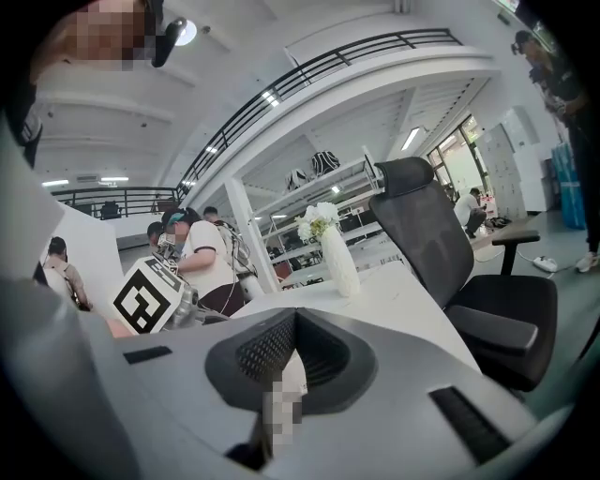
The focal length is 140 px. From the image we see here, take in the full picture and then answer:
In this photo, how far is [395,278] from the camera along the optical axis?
1.125 feet

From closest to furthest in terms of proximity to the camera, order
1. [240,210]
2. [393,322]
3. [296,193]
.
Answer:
[393,322] → [296,193] → [240,210]

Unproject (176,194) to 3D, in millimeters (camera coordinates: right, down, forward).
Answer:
(-3739, -1345, 3418)

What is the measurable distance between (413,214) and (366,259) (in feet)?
4.743

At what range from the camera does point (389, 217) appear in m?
0.472

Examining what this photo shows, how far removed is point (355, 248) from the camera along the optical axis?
2.414 m

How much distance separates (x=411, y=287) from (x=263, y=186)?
390.1cm

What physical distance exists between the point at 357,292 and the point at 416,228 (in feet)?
1.189

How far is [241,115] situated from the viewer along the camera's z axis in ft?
7.151

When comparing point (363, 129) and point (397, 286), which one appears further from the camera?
point (363, 129)

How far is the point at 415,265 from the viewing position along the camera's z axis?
0.408 m

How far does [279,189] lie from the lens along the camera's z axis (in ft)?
14.129

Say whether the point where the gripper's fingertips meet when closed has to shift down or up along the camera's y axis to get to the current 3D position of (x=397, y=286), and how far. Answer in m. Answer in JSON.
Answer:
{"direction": "down", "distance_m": 0.069}

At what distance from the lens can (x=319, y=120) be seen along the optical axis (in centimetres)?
155.3

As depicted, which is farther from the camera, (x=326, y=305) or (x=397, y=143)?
(x=397, y=143)

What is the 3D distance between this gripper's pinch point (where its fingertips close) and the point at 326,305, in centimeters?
31.3

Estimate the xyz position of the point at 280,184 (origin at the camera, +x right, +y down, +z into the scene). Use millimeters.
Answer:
(-530, -1559, 3887)

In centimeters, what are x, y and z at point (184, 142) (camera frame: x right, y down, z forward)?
(-356.3, -299.3, 314.0)

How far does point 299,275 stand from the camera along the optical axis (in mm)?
2386

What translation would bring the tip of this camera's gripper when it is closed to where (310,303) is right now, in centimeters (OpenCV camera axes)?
(4.4, 15.4, 32.0)

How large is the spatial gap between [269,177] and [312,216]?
3.347 m

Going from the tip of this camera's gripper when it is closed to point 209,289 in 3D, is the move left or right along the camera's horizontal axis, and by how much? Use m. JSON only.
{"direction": "left", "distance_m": 0.518}

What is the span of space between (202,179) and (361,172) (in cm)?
290.6

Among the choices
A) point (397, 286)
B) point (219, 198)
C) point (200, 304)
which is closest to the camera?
point (397, 286)

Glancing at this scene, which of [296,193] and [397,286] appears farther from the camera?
[296,193]

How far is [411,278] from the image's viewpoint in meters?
0.302

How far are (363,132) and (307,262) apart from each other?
10.335 ft
